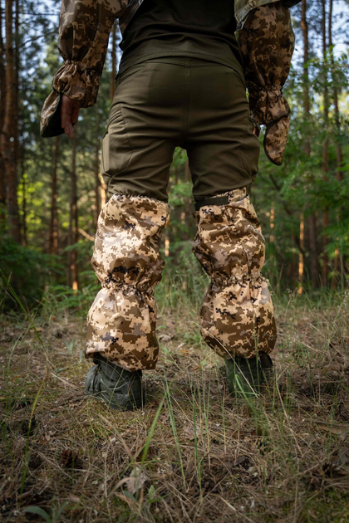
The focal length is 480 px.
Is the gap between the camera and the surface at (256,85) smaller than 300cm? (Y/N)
Y
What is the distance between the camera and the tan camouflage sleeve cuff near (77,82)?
approximately 133.4cm
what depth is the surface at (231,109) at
approximately 134.5cm
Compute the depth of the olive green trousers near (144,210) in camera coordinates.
approximately 130.6cm
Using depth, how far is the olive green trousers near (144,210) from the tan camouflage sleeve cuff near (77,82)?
approximately 40.7cm
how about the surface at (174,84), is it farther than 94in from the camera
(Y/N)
N
